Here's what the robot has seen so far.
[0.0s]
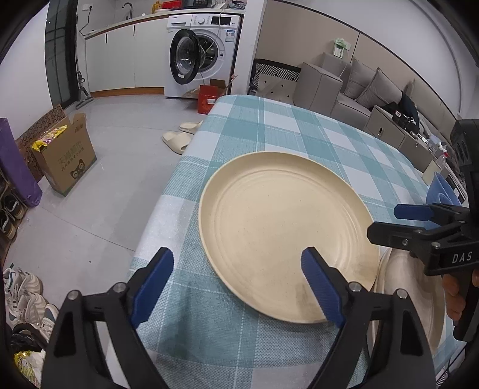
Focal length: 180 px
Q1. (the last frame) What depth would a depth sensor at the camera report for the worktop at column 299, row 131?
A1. 0.350 meters

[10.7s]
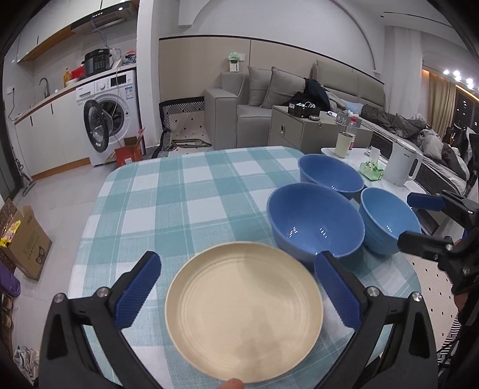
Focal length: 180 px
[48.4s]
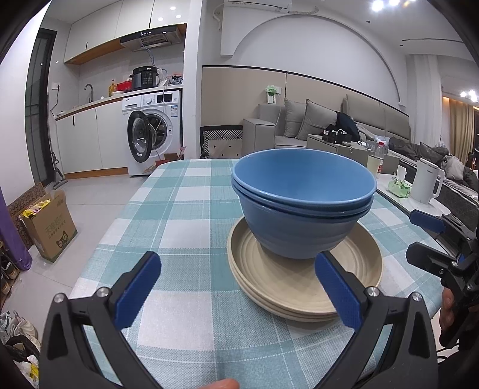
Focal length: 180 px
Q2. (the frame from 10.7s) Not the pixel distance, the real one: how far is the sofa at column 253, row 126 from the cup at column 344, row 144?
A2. 0.852 meters

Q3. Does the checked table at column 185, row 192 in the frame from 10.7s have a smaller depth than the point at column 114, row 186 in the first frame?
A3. yes

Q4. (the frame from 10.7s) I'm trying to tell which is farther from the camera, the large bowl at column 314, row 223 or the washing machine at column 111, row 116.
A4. the washing machine

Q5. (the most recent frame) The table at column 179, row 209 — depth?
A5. 0.346 meters

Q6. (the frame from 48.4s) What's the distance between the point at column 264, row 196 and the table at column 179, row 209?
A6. 0.242 meters

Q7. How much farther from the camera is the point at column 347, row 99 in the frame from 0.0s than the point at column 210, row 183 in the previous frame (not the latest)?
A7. 0.843 meters

